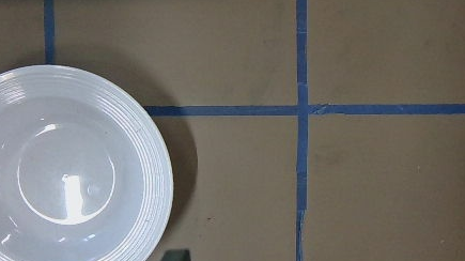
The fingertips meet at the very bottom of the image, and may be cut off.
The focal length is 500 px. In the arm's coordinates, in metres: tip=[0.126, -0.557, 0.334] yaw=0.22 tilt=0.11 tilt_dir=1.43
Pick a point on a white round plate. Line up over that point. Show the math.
White round plate: pixel (66, 170)
Where the gripper would land: (303, 133)
Error right in the picture ≈ -0.233 m
Error up in the picture ≈ -0.028 m
Picture right, in the arm's axes = (cos(yaw), sin(yaw)) = (cos(0.22), sin(0.22)) = (0.976, 0.218)
Picture up, in the arm's axes = (-sin(yaw), cos(yaw)) = (-0.218, 0.976)
Move = error right * picture right + error up * picture up = -0.233 * (0.976, 0.218) + (-0.028) * (-0.218, 0.976) = (-0.221, -0.078) m
Goal = tip + move = (0.126, -0.557) + (-0.221, -0.078) = (-0.095, -0.635) m
Distance to move = sqrt((-0.221)^2 + (-0.078)^2) = 0.234 m
Already lined up (within 0.02 m)? 0.234 >= 0.02, so no
